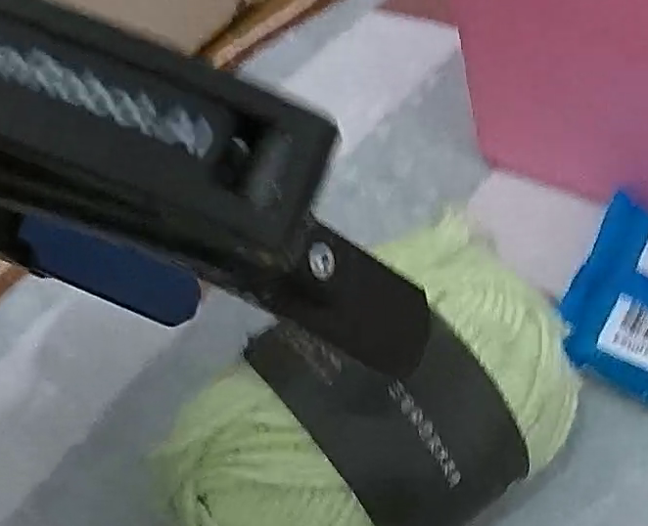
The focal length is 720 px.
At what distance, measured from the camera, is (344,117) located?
1.106 feet

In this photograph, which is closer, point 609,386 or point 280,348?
point 280,348

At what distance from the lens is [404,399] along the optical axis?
15.9 centimetres

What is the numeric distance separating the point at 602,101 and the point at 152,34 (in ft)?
0.847

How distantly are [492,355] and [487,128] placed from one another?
13.7cm

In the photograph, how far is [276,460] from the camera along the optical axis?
6.04 inches

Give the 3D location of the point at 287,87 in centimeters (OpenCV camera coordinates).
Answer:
(-1.7, -9.1, 36.6)

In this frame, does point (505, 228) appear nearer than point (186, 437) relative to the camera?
No

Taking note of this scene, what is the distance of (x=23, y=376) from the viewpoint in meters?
0.278

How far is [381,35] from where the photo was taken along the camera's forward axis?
0.379m

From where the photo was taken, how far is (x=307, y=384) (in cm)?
16.0

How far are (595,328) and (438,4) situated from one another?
0.244 m

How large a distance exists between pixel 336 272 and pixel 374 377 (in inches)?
1.56

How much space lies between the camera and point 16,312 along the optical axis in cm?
30.6

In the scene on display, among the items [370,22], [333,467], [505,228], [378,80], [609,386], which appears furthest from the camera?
[370,22]

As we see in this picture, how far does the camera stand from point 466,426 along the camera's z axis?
16.2cm

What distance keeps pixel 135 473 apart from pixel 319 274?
0.473 ft

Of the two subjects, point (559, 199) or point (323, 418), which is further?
point (559, 199)

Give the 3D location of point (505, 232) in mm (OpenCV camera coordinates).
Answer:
(68, -13, 269)

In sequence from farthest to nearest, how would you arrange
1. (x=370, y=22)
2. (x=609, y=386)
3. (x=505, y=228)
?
(x=370, y=22), (x=505, y=228), (x=609, y=386)

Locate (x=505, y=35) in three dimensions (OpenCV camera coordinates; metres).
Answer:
(0.063, -0.080, 0.239)

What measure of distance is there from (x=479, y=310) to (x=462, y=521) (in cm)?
5.4

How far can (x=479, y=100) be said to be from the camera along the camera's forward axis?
0.893 feet
